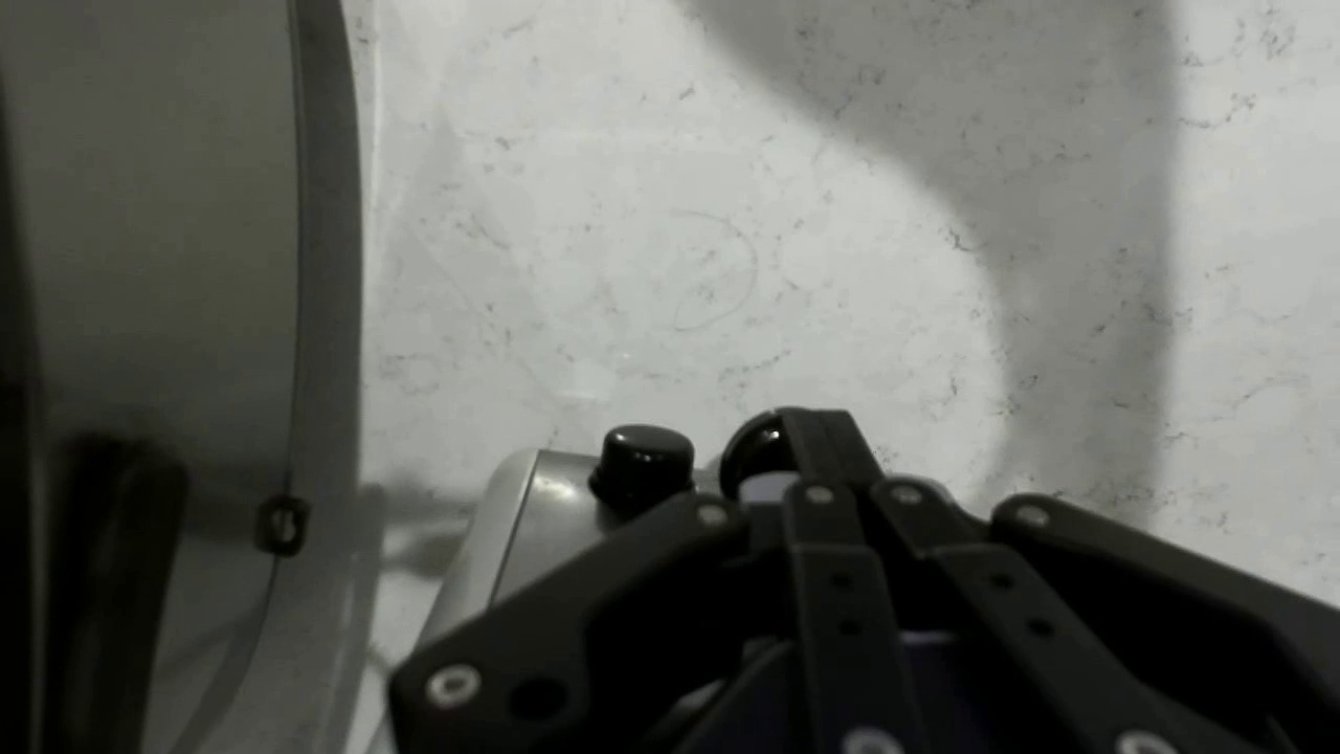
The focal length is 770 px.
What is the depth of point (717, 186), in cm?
23.9
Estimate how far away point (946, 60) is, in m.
0.234
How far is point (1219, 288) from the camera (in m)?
0.258
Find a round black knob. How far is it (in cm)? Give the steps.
Location: (644, 469)
Edge pixels: (595, 470), (692, 470)
Size in the image = 692 - 595 = 97 px
Real size ~ 2.5 cm
Distance = focal length * real size / size in the image = 770 * 2.5 / 97 = 19.8 cm
